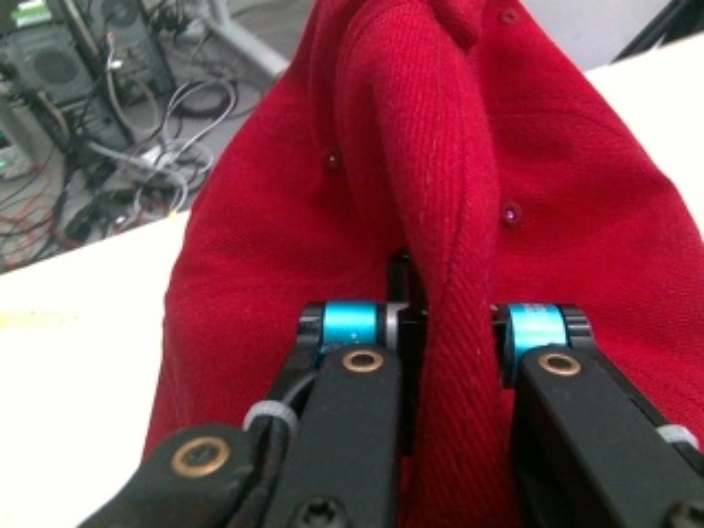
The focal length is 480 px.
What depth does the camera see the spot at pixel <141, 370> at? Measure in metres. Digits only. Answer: 0.244
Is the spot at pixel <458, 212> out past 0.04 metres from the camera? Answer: Yep.
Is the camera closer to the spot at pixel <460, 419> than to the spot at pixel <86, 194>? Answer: Yep.
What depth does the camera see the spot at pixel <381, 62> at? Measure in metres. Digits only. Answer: 0.096
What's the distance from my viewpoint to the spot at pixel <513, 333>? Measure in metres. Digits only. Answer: 0.082
